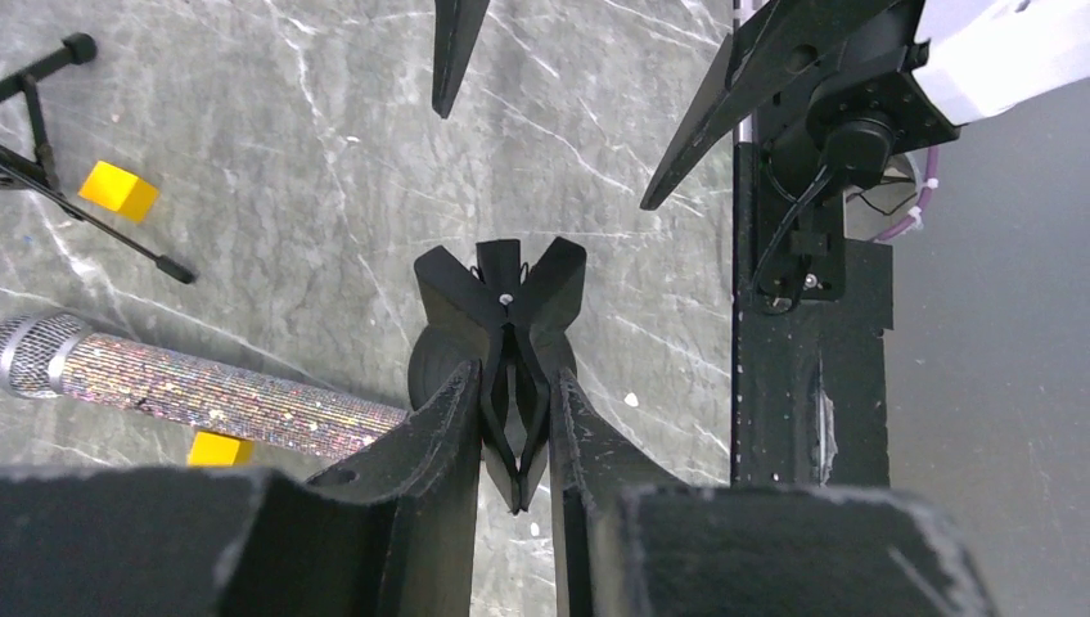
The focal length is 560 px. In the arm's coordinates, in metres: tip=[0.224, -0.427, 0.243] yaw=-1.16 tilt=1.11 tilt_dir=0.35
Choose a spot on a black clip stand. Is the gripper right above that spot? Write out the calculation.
Black clip stand: pixel (28, 174)
Spot straight below the gripper: (520, 377)
Gap right in the picture ≈ -0.278 m
Gap up in the picture ≈ 0.130 m
Picture right, in the arm's axes = (cos(yaw), sin(yaw)) = (cos(-1.16), sin(-1.16)) = (0.399, -0.917)
Picture up, in the arm's axes = (-sin(yaw), cos(yaw)) = (0.917, 0.399)
Move = gap right × picture right + gap up × picture up = -0.278 × (0.399, -0.917) + 0.130 × (0.917, 0.399) = (0.008, 0.307) m
New position = tip + move = (0.224, -0.427) + (0.008, 0.307) = (0.232, -0.120) m
Length of the move = √(0.008² + 0.307²) = 0.307 m
Lined up (within 0.02 m)? 0.307 ≥ 0.02, so no
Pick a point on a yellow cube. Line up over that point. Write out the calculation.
Yellow cube: pixel (115, 189)
Spot straight below the gripper: (520, 377)
Gap right in the picture ≈ -0.235 m
Gap up in the picture ≈ 0.126 m
Picture right, in the arm's axes = (cos(yaw), sin(yaw)) = (cos(-1.16), sin(-1.16)) = (0.399, -0.917)
Picture up, in the arm's axes = (-sin(yaw), cos(yaw)) = (0.917, 0.399)
Move = gap right × picture right + gap up × picture up = -0.235 × (0.399, -0.917) + 0.126 × (0.917, 0.399) = (0.022, 0.266) m
New position = tip + move = (0.224, -0.427) + (0.022, 0.266) = (0.246, -0.161) m
Length of the move = √(0.022² + 0.266²) = 0.267 m
Lined up already (within 0.02 m)? 0.267 ≥ 0.02, so no
